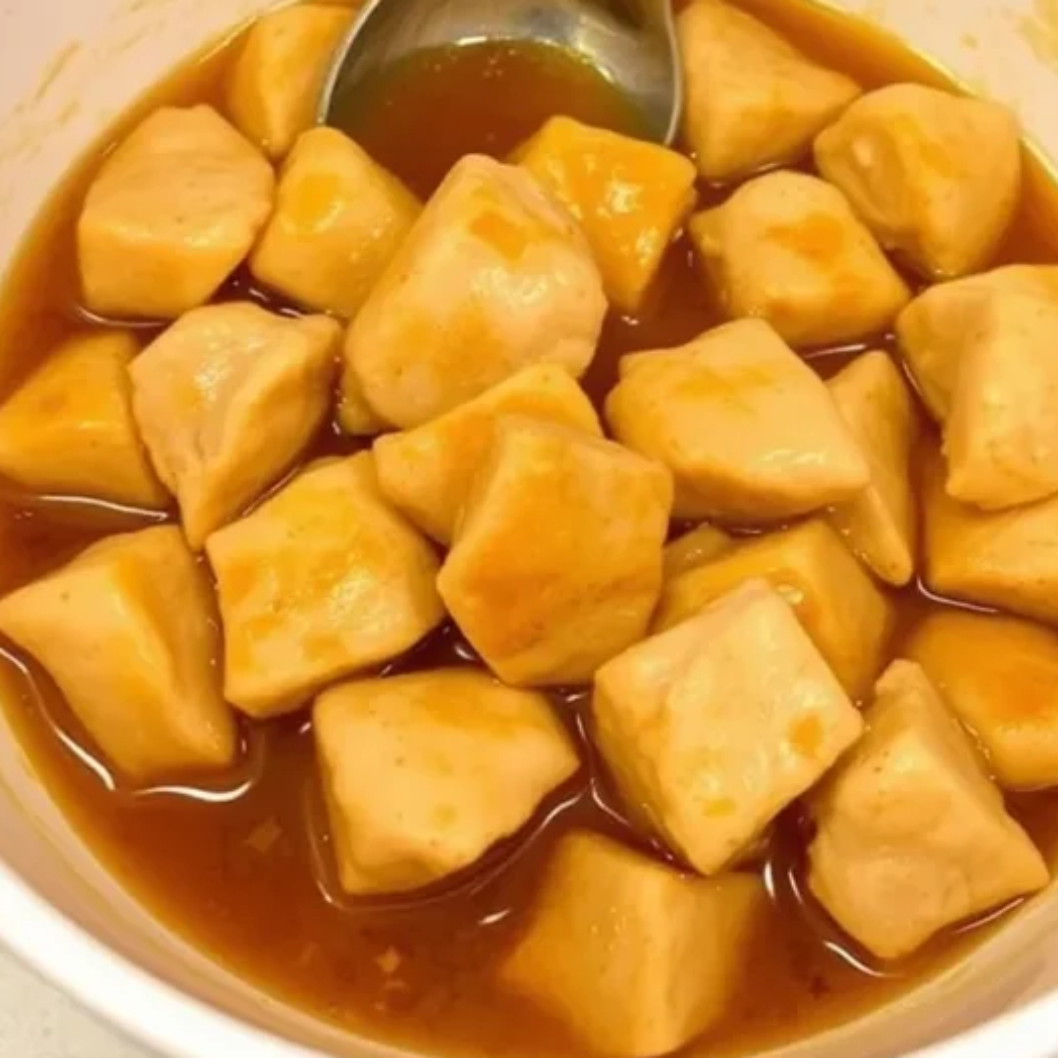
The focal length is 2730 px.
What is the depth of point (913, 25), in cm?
42.5
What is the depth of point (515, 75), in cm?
42.3
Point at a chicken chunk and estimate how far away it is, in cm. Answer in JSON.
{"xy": [913, 826], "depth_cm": 34.2}
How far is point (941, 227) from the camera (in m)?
0.400
